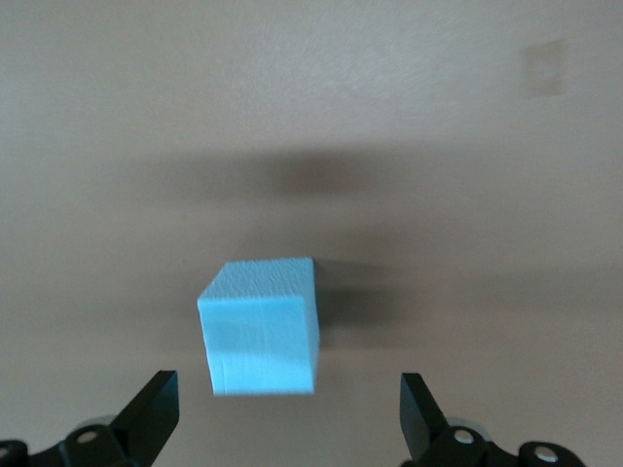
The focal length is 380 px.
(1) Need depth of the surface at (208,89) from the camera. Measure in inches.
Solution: About 9.0 inches
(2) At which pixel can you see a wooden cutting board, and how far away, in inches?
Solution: No wooden cutting board in view
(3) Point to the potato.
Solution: Not in this picture
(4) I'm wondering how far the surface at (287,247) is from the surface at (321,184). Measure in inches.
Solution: About 2.0 inches
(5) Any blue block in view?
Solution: Yes
